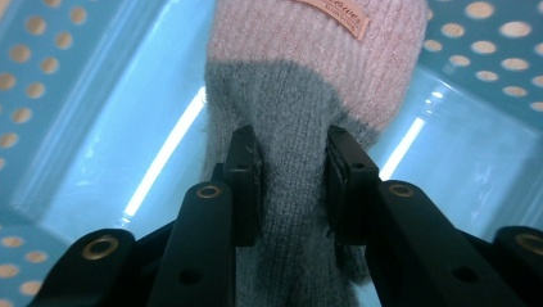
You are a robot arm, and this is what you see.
Give the pixel coordinates of a grey-and-pink sock.
<301, 114>
Can you tell how far the spot at pixel <523, 243> is from the camera? Give it in mm. Leave out the unit.
61
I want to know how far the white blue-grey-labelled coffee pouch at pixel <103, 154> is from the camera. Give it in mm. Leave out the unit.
not in the image
